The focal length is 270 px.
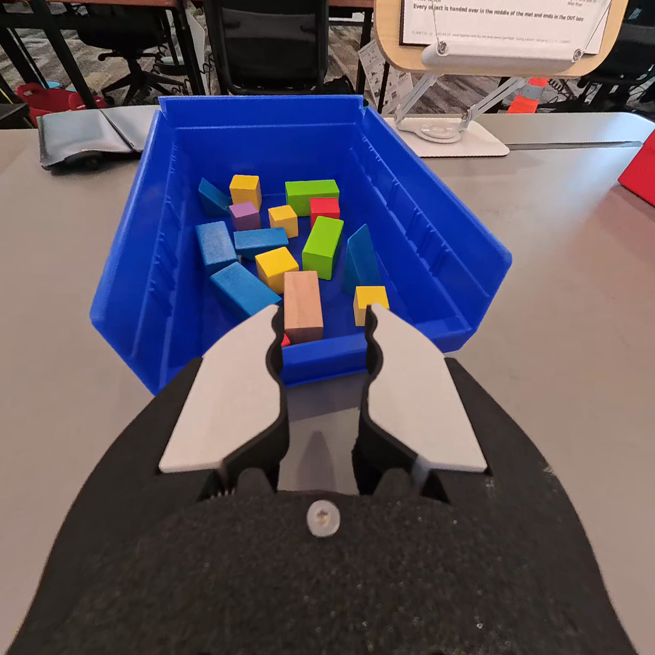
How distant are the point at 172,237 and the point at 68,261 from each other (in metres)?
0.156

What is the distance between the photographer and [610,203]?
40.0 centimetres

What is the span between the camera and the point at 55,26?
0.587m

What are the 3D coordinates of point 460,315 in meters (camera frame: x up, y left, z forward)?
(0.008, -0.094, 0.193)

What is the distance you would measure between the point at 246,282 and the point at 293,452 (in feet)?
0.447

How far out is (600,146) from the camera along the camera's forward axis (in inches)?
20.69

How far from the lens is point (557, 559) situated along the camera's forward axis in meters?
0.047

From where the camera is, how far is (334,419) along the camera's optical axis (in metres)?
0.199

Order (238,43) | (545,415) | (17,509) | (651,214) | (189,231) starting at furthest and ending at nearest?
(238,43), (651,214), (189,231), (545,415), (17,509)

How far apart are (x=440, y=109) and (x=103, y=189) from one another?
3.246 meters

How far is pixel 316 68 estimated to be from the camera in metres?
1.339

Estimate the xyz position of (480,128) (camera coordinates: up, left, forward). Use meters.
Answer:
(0.391, -0.300, 0.540)

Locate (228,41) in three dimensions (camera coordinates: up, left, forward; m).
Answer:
(1.282, 0.446, 1.232)

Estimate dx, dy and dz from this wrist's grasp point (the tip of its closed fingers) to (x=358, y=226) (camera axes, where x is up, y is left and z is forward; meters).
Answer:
(0.112, -0.038, 0.185)

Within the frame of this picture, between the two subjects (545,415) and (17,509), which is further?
(545,415)

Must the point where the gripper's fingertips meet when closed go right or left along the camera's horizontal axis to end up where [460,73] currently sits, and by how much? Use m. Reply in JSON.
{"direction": "right", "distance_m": 0.177}

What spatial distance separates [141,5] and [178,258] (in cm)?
216.8

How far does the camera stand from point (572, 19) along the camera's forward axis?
353 millimetres

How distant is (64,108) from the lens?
1730 millimetres

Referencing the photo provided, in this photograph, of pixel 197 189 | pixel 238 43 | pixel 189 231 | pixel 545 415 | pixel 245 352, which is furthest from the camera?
pixel 238 43

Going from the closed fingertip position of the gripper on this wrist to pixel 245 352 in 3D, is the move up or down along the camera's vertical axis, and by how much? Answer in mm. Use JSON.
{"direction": "down", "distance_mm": 18}

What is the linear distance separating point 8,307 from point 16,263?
2.41 inches

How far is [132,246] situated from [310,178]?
0.874 feet

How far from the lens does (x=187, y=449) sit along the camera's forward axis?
0.064 metres

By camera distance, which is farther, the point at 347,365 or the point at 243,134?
the point at 243,134

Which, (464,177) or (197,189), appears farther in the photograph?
(464,177)

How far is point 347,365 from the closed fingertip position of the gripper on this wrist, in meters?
0.059
